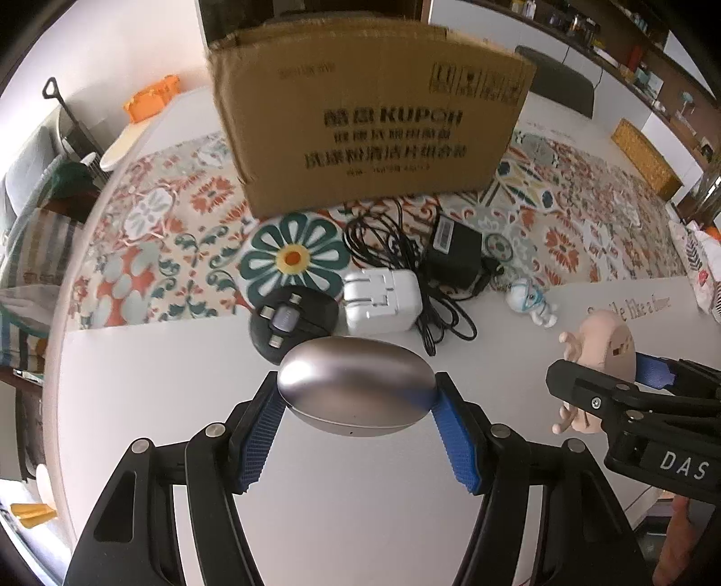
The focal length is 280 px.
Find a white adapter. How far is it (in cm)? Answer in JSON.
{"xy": [381, 299], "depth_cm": 15.3}
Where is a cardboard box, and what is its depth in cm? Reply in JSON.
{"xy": [334, 111], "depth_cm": 14.5}
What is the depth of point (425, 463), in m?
0.16
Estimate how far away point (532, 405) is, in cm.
17.1
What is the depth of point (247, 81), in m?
0.11
